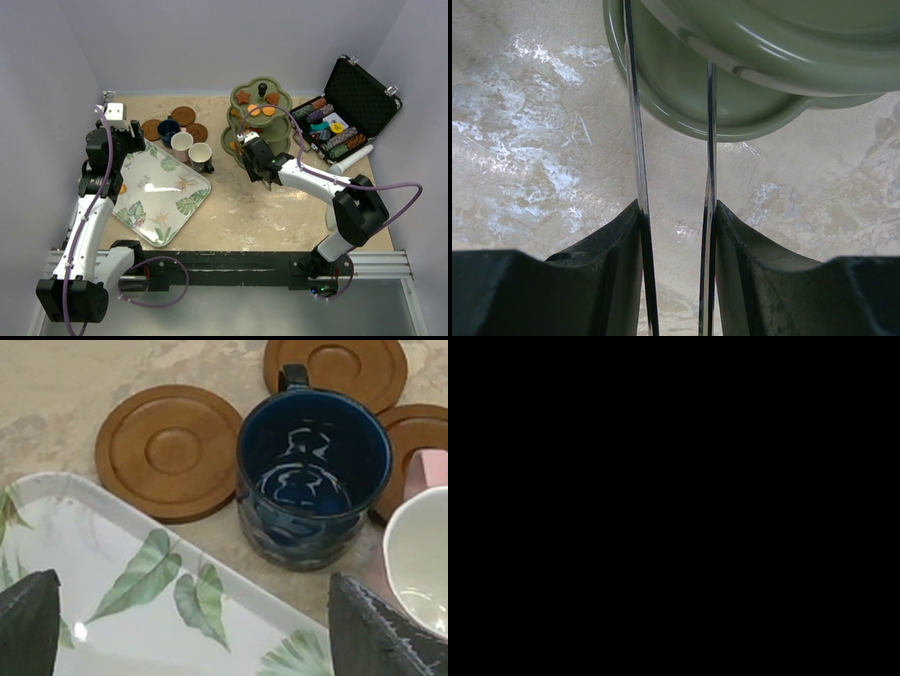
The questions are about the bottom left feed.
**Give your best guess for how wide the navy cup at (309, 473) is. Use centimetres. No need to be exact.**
8 centimetres or so.

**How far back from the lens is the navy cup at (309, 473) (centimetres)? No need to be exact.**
43 centimetres.

